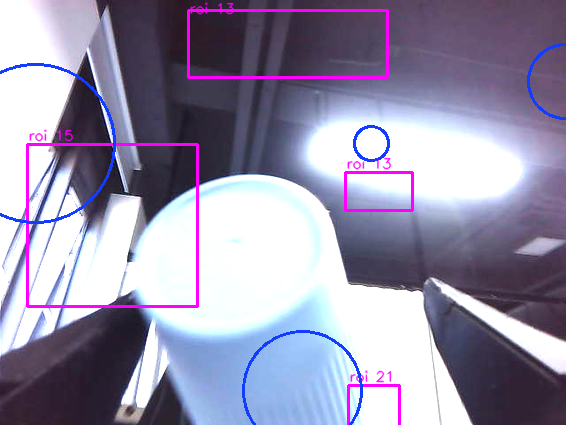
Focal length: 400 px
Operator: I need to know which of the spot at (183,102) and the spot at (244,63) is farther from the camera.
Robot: The spot at (183,102).
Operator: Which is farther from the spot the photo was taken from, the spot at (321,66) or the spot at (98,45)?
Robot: The spot at (321,66).
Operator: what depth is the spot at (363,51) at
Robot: Approximately 2.4m.
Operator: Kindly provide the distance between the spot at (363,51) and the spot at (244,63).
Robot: Approximately 0.7m.
